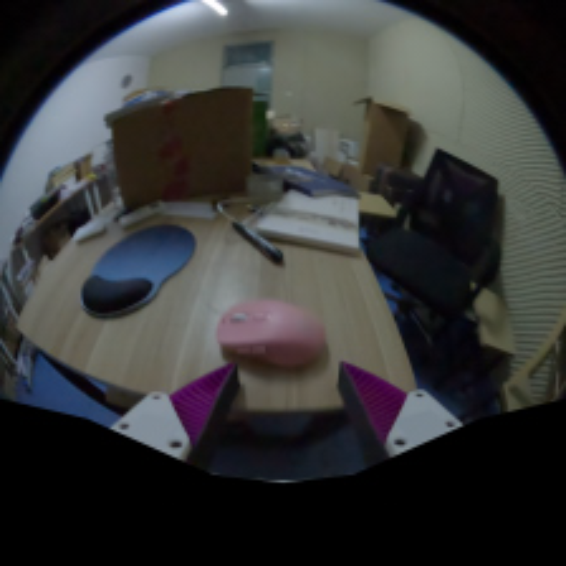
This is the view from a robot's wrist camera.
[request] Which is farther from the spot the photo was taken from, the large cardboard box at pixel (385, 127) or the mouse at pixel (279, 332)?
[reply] The large cardboard box, it's more distant.
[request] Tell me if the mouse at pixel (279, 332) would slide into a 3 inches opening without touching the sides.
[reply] yes
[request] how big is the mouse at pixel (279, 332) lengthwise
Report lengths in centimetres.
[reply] I'd say 10.5 centimetres.
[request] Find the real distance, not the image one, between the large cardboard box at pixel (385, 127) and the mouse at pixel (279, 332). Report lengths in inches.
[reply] That's roughly 84.0 inches.
